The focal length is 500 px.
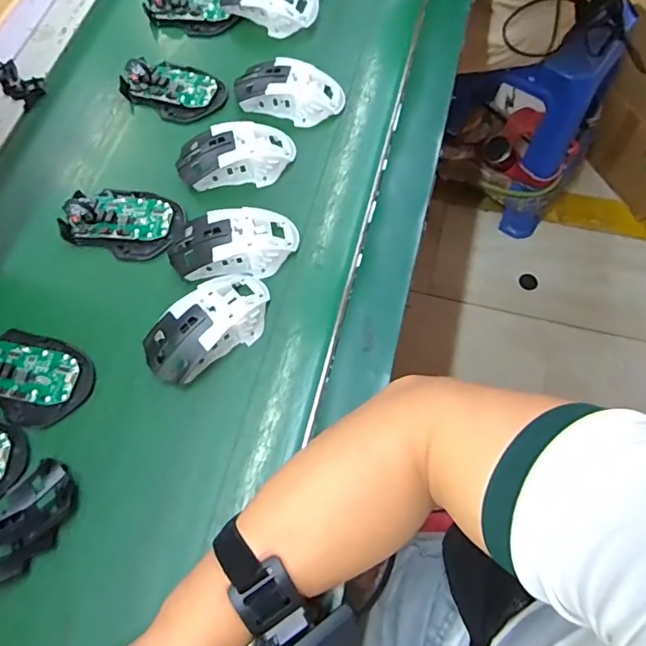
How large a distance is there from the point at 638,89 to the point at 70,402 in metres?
1.296

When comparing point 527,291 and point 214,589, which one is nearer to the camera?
point 214,589

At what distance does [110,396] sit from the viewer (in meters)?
0.417

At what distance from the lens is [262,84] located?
51.7 centimetres

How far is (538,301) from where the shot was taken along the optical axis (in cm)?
124.1

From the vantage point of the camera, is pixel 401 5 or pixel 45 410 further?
pixel 401 5

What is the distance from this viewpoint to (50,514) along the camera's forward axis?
382mm

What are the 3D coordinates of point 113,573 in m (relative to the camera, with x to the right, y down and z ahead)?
(-0.154, 0.184, 0.370)

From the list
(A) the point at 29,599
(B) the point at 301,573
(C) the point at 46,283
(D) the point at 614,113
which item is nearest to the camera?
(B) the point at 301,573

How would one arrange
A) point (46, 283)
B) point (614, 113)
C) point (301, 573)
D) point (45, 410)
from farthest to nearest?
point (614, 113) → point (46, 283) → point (45, 410) → point (301, 573)

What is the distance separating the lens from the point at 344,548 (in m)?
0.314

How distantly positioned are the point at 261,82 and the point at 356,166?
5.21 inches

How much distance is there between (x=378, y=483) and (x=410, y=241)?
23.4cm

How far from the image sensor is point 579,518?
0.733ft

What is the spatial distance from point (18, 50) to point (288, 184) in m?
0.380

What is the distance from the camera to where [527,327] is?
3.914 ft

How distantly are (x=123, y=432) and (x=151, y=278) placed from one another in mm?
139

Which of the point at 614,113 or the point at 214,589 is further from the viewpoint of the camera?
the point at 614,113

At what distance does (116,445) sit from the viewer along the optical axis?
401mm

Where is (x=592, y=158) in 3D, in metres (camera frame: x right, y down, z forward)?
(0.711, -0.434, 1.323)

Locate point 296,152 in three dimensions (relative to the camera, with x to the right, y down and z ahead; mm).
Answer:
(-27, -173, 511)

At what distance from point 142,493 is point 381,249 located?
0.290 metres

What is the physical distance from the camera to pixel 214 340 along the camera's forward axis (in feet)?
1.340
